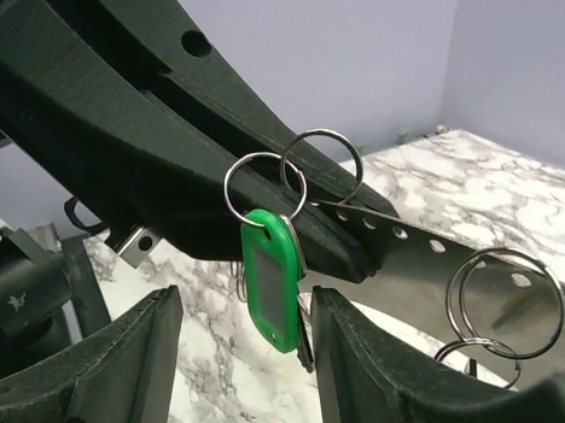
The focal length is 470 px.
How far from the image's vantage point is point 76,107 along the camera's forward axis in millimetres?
126

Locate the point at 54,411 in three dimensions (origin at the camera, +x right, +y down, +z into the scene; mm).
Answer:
(-30, 26, 59)

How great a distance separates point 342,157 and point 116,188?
75.8cm

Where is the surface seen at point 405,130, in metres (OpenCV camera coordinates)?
(0.238, -0.157, 0.946)

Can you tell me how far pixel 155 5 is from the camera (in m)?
0.138

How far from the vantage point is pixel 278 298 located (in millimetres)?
127

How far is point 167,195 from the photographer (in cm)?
14.3

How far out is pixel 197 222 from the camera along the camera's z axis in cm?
15.7

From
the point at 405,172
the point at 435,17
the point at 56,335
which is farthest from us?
the point at 435,17

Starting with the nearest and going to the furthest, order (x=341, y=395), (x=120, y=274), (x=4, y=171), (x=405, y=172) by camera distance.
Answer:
(x=341, y=395) → (x=120, y=274) → (x=4, y=171) → (x=405, y=172)

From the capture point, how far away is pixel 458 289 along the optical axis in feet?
0.358

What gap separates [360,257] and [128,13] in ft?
0.308

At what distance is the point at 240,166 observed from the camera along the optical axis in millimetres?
133

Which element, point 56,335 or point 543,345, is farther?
point 56,335

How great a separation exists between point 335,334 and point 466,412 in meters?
0.065

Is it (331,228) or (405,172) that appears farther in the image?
(405,172)

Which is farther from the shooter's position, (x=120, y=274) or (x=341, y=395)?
(x=120, y=274)

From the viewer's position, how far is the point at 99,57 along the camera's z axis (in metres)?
0.130

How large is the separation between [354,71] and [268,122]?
0.728m

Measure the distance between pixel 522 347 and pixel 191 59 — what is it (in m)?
0.114

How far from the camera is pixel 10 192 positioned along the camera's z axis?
629 millimetres

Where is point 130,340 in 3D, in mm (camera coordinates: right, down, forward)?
(-32, 27, 96)
